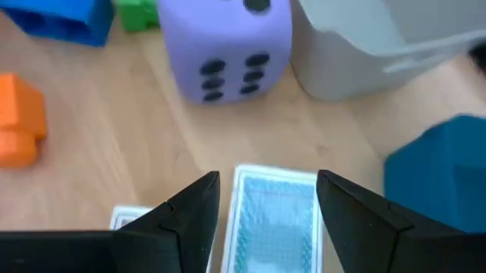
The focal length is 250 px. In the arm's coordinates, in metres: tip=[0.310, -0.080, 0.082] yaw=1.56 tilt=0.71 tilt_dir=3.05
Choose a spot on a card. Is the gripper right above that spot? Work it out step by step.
Card: pixel (275, 220)
Spot straight below the gripper: (252, 196)
Offset right in the image ≈ 0.016 m
Offset up in the image ≈ -0.016 m
Image right, in the arm's axes = (cos(yaw), sin(yaw)) = (cos(1.56), sin(1.56)) = (0.011, 1.000)
Image up, in the arm's axes = (-sin(yaw), cos(yaw)) = (-1.000, 0.011)
Move = offset right × image right + offset up × image up = 0.016 × (0.011, 1.000) + (-0.016) × (-1.000, 0.011) = (0.016, 0.016) m
Goal = tip + move = (0.310, -0.080) + (0.016, 0.016) = (0.326, -0.064) m
Distance to move = √(0.016² + 0.016²) = 0.023 m
Lined up (within 0.02 m)? 0.023 ≥ 0.02, so no
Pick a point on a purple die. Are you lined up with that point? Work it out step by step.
Purple die: pixel (226, 42)
Spot straight below the gripper: (252, 196)
Offset right in the image ≈ -0.020 m
Offset up in the image ≈ 0.078 m
Image right, in the arm's axes = (cos(yaw), sin(yaw)) = (cos(1.56), sin(1.56)) = (0.011, 1.000)
Image up, in the arm's axes = (-sin(yaw), cos(yaw)) = (-1.000, 0.011)
Move = offset right × image right + offset up × image up = -0.020 × (0.011, 1.000) + 0.078 × (-1.000, 0.011) = (-0.078, -0.019) m
Goal = tip + move = (0.310, -0.080) + (-0.078, -0.019) = (0.232, -0.099) m
Distance to move = √((-0.078)² + (-0.019)²) = 0.080 m
Lined up (within 0.02 m)? 0.080 ≥ 0.02, so no
